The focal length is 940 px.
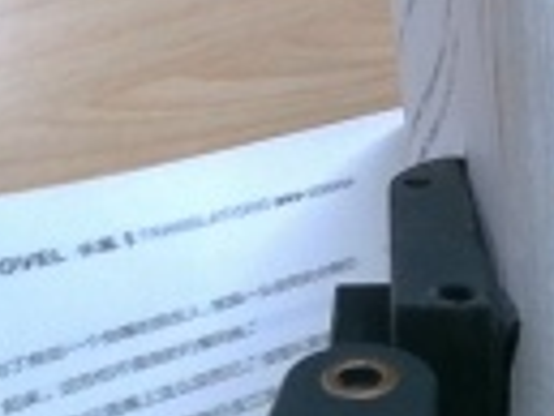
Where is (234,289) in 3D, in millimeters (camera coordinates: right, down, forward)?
(-7, 15, 175)

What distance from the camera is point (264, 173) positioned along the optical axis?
0.194m

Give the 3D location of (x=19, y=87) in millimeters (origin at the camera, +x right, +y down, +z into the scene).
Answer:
(-54, -26, 215)

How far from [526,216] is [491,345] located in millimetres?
12

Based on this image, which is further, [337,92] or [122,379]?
[337,92]

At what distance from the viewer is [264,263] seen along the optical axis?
0.179 meters

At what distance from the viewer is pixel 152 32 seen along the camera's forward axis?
0.234m

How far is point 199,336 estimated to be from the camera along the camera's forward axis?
6.62 inches

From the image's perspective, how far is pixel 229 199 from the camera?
0.189 metres

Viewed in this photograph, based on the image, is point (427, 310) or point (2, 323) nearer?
point (427, 310)

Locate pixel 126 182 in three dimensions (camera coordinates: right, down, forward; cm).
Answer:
(-2.8, -0.5, 18.9)

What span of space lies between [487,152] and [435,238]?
0.45 inches

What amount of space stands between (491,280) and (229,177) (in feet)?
0.359

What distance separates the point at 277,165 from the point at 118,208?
0.033 meters

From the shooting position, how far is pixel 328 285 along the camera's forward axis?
0.178m

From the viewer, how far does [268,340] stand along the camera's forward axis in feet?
0.555

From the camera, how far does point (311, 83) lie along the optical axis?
0.226 metres

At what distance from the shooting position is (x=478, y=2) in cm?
9.8

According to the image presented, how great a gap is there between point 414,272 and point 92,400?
0.087 m

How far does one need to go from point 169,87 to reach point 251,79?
0.019 m

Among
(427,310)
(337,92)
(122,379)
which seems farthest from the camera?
(337,92)

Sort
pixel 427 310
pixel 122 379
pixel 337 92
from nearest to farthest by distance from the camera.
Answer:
pixel 427 310 < pixel 122 379 < pixel 337 92
